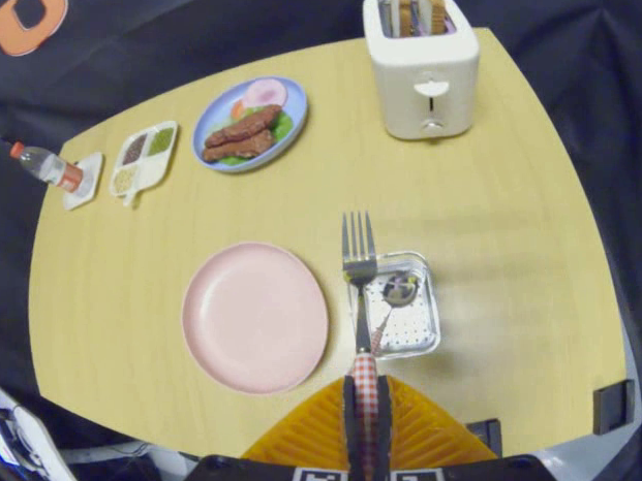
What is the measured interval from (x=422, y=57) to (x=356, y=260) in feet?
0.83

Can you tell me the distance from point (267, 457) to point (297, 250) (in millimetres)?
351

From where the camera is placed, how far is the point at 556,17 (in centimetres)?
47.1

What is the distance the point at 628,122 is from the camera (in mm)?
493

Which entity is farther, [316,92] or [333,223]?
[316,92]

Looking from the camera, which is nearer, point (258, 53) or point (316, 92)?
point (316, 92)

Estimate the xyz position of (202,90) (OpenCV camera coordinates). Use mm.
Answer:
(-260, -347, 591)

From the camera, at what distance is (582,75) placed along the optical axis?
584 mm

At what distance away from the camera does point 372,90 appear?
18.85 inches

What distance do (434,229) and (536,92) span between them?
0.79 metres

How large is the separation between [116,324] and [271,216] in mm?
348

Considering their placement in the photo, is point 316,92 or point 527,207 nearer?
point 527,207

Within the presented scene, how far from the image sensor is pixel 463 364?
1.053 feet

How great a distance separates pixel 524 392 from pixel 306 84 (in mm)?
618

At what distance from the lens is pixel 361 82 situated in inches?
19.31

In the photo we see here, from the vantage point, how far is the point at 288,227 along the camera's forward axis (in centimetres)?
43.6

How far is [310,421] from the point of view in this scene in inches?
3.93

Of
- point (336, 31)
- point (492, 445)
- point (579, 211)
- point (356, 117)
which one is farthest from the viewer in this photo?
point (336, 31)

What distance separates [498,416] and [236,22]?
0.92m

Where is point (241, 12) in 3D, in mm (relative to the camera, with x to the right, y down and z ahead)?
(-206, -558, 542)

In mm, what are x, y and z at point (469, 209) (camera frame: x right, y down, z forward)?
(182, -45, 380)

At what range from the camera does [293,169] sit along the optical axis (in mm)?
464

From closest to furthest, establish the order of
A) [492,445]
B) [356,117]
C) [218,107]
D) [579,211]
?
[492,445] < [579,211] < [356,117] < [218,107]
